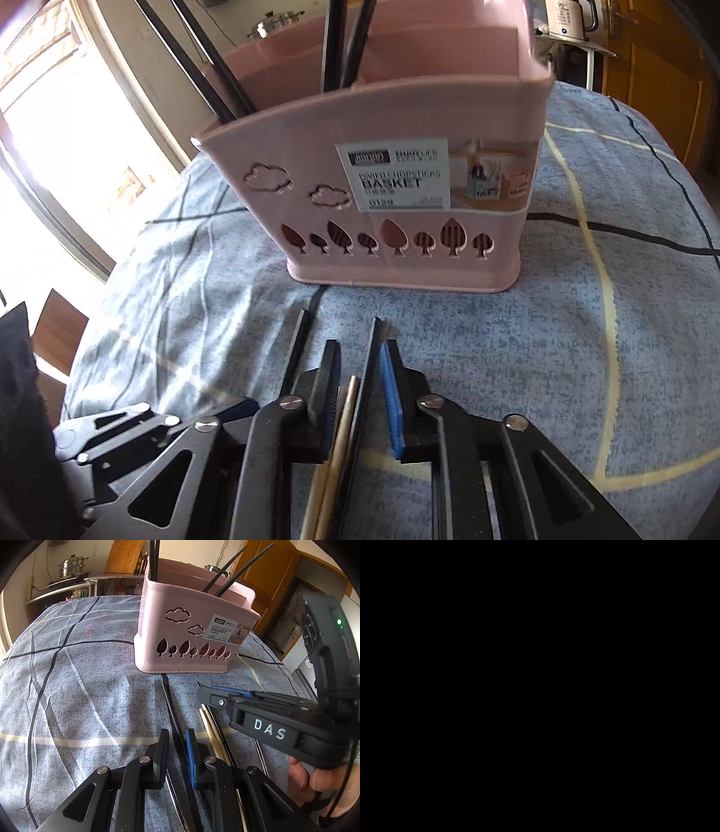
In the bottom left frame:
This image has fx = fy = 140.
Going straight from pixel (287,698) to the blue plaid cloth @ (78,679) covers 22.8 centimeters.
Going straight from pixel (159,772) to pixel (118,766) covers 5.3 centimeters.
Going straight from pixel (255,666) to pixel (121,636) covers 26.7 centimeters.
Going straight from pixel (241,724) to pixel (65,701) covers 16.4 centimeters.
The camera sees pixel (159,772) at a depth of 6.7 centimeters.
